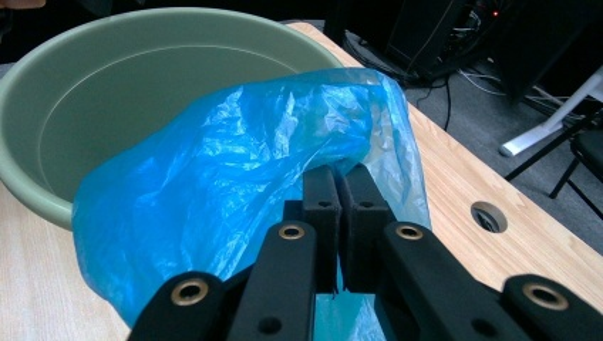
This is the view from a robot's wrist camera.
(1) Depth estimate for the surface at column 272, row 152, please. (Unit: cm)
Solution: 12.1
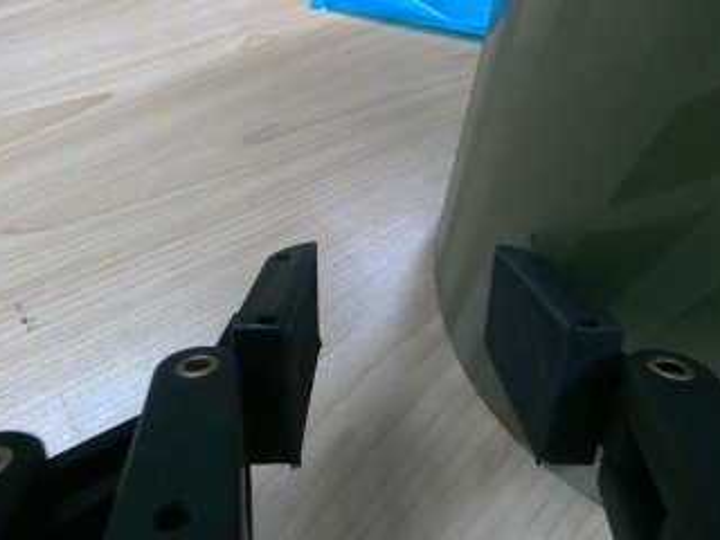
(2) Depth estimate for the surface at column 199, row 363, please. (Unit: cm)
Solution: 7.3
